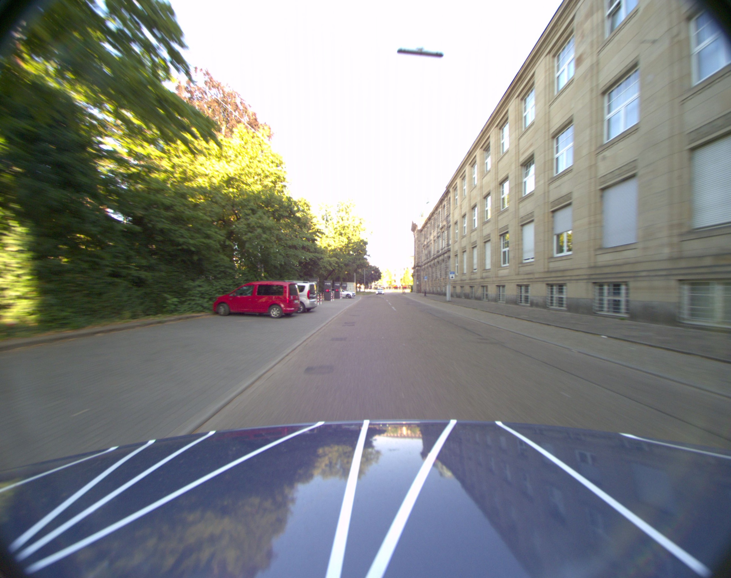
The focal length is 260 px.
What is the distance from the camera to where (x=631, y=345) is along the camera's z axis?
6.99 m

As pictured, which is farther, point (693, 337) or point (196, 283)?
point (196, 283)

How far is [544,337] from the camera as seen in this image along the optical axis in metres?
8.47

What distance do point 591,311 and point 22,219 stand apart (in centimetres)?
1992

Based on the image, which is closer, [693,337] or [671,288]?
[693,337]

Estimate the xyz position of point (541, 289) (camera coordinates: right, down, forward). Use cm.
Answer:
(1040, -11, 1526)

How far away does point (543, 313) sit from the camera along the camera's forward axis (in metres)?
13.9

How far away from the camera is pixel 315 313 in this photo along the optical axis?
16.3 metres

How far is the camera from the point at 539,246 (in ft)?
51.4

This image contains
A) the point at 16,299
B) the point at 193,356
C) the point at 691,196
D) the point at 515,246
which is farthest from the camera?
the point at 515,246

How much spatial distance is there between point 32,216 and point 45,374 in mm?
4647

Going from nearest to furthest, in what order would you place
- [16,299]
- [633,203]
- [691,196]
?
1. [16,299]
2. [691,196]
3. [633,203]

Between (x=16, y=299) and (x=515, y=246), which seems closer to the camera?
(x=16, y=299)

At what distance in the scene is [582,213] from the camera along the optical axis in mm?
12269

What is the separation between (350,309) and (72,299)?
555 inches

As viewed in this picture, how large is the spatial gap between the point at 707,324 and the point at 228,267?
20257mm

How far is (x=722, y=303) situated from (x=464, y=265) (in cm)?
2399

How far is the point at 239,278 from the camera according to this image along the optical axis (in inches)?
663

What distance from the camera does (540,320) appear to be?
11650 millimetres

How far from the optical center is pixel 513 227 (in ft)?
61.4

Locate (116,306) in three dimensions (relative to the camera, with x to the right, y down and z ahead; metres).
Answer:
(-8.79, 0.51, 8.99)

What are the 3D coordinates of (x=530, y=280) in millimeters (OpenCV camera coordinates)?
(10471, -698, 16437)

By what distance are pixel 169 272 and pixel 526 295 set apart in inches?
801
